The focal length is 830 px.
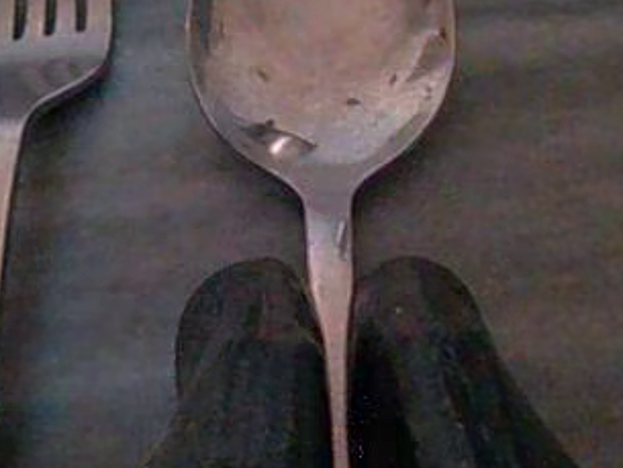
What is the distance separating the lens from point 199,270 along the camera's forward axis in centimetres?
10.8

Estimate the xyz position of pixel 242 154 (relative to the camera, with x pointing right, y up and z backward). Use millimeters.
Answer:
(-10, 12, -123)

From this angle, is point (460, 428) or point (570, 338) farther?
point (570, 338)

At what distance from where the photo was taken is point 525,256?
109 millimetres

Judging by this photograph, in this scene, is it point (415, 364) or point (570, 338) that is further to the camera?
point (570, 338)

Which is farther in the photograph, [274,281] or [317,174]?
[317,174]

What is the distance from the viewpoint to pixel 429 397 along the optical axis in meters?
0.072

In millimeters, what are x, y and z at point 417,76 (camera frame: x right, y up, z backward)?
(16, 24, -130)

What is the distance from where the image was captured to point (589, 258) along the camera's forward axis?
0.108 metres

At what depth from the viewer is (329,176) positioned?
4.80 inches

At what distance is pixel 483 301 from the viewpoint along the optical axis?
105 millimetres

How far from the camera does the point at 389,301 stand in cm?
9.3

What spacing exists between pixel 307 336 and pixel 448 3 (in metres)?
0.073

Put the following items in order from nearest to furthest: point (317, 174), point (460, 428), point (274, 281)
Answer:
1. point (460, 428)
2. point (274, 281)
3. point (317, 174)

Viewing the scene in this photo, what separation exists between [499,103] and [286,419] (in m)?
0.073

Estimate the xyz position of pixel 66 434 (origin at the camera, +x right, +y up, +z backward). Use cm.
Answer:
(-2.9, -2.3, -9.4)

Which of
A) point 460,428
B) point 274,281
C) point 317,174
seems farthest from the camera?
point 317,174

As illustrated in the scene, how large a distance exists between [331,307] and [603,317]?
1.33 inches

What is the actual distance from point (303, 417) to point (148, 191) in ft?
0.190

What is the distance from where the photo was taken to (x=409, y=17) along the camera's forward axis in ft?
0.438

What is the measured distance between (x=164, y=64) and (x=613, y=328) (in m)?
0.077

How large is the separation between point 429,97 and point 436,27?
0.012m

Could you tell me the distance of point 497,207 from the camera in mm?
113
